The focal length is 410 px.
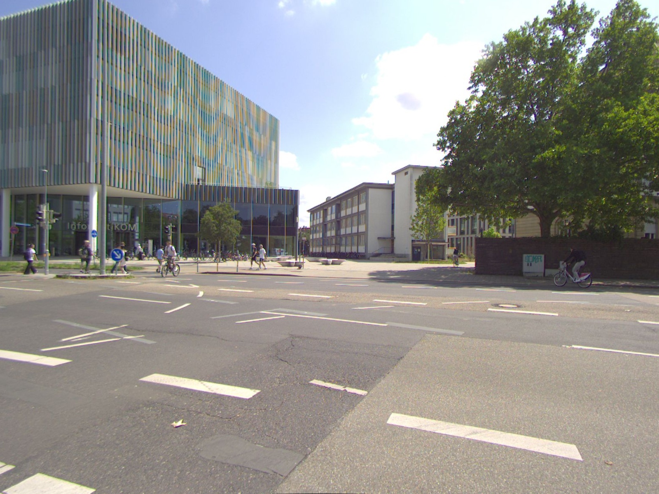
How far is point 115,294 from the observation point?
10.9 m

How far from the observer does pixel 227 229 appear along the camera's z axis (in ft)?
134

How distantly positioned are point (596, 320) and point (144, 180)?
52.3 m

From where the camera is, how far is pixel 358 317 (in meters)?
8.11

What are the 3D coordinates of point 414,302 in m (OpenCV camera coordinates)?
(2.12, 1.35, 10.21)

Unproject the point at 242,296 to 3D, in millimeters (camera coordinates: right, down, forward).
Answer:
(-2303, 1270, 10707)

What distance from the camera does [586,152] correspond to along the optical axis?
1957 centimetres

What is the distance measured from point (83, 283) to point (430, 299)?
37.4 feet

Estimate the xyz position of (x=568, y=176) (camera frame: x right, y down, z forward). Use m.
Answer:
(11.59, -3.27, 19.92)

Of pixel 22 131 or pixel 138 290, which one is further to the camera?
pixel 22 131

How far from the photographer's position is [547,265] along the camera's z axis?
25.1 meters

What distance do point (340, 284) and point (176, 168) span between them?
4879 cm

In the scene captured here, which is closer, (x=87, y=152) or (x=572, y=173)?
(x=572, y=173)

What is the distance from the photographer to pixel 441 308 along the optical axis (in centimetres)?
942

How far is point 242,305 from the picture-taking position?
30.4 ft

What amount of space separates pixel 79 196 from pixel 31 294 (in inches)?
2007

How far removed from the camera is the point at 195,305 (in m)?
9.33

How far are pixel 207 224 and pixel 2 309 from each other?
1210 inches

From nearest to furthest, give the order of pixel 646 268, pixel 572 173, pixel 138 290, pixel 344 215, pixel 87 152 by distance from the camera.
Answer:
pixel 138 290
pixel 572 173
pixel 646 268
pixel 87 152
pixel 344 215

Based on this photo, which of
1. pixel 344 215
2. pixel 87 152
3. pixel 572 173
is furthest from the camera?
pixel 344 215

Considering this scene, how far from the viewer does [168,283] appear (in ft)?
45.6

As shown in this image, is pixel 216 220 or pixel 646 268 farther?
pixel 216 220

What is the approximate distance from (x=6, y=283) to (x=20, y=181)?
43807 mm
